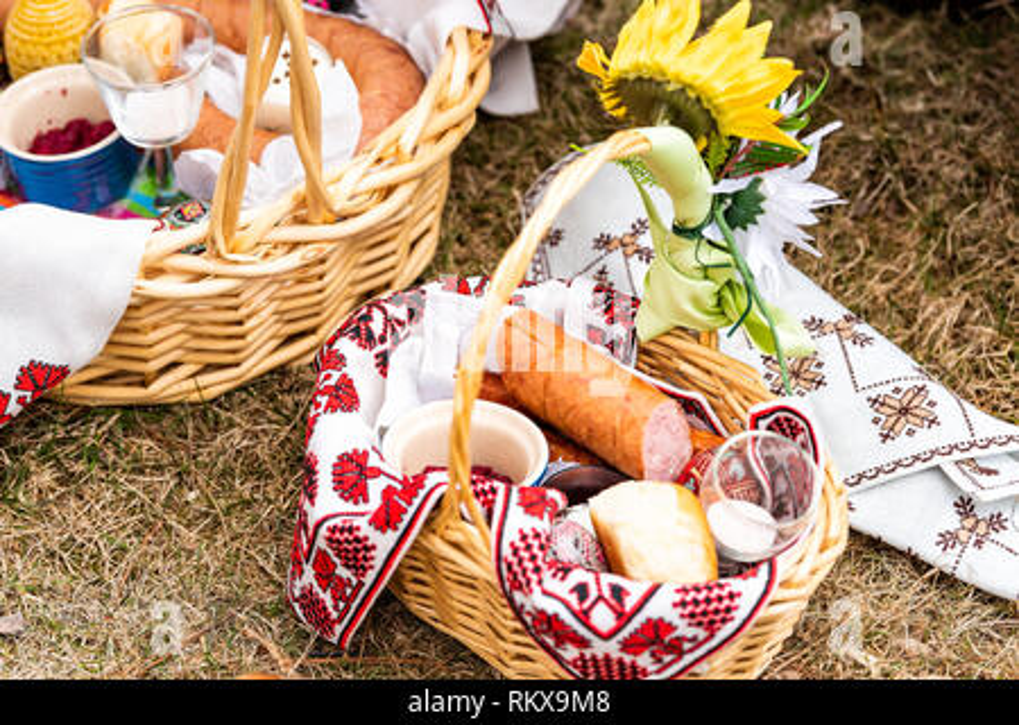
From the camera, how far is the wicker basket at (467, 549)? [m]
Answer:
1.115 meters from the camera.
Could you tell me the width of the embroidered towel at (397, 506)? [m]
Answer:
About 0.296 meters.
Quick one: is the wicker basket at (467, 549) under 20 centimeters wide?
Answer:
no
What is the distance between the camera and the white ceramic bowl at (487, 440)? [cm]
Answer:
123.7 centimeters, roughly.
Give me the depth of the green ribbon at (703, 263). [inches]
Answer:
46.1 inches.
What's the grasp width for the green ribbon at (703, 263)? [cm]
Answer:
Looks like 7.7 centimeters.
